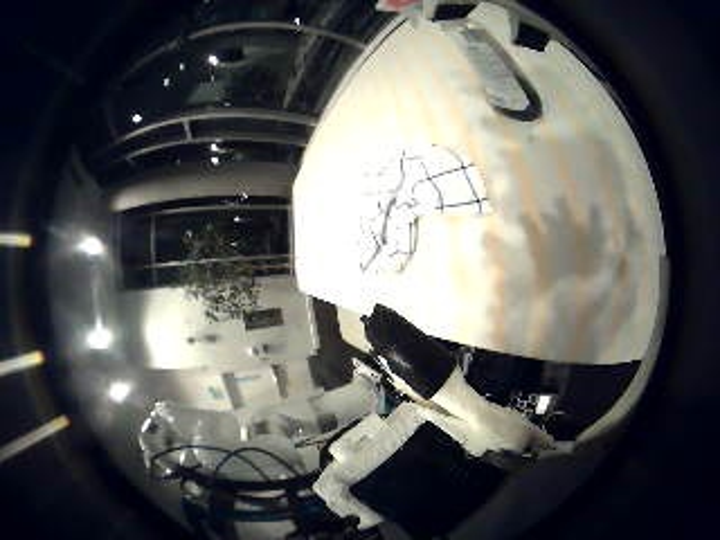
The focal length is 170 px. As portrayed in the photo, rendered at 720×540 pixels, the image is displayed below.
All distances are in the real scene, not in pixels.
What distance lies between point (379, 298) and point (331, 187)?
0.513 metres

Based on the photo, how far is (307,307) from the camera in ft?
10.922

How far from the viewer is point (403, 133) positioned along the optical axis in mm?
332

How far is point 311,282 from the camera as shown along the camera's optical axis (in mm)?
1012

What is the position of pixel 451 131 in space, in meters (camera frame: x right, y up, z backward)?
(0.174, 0.248, -0.235)

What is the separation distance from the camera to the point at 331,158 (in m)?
0.688

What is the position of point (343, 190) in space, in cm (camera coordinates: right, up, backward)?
(-5.0, 28.5, -60.8)

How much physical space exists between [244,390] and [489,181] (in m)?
4.398

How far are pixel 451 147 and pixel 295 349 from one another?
12.113ft

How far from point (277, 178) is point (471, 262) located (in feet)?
10.069

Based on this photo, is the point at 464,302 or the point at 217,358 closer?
the point at 464,302

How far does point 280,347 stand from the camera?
116.26 inches

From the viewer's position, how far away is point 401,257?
0.359 m

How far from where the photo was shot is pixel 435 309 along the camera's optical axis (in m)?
0.309

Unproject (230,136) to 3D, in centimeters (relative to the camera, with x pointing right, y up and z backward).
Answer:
(-183.4, 190.1, -170.9)

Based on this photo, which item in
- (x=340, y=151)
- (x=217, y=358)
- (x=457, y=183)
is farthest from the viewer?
(x=217, y=358)

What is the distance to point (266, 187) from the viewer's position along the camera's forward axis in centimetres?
243.9

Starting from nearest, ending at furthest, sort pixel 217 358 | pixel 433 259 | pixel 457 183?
pixel 457 183 < pixel 433 259 < pixel 217 358

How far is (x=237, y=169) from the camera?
83.76 inches

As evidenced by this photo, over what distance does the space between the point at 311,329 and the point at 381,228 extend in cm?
338.5

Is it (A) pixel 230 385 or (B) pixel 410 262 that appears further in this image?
(A) pixel 230 385

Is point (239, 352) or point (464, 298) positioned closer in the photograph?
point (464, 298)

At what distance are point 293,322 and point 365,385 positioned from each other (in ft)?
10.266
